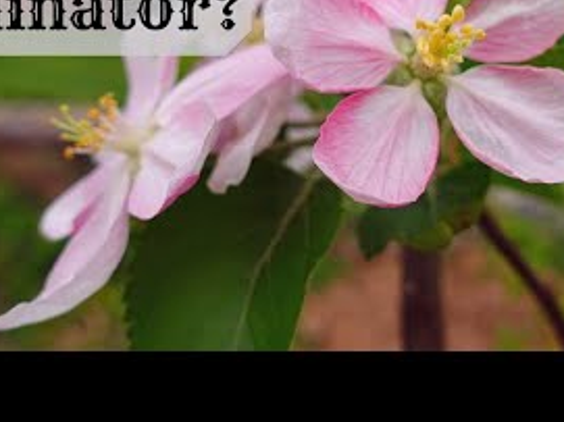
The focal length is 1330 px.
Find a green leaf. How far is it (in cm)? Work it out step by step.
Location: (232, 265)
Edge pixels: (132, 337), (334, 188)
Size in pixels = sqrt((334 - 132)^2 + (337 - 188)^2) = 251 px
Physical size ≈ 3.2 cm
Distance from the camera = focal length * physical size / size in pixels = 1330 * 3.2 / 251 = 17.0 cm
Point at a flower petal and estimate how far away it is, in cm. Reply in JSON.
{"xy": [537, 121], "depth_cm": 15.5}
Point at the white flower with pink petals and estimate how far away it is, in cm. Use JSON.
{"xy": [427, 61], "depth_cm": 16.1}
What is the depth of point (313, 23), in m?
0.151
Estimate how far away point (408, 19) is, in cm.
16.4
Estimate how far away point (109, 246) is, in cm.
16.7
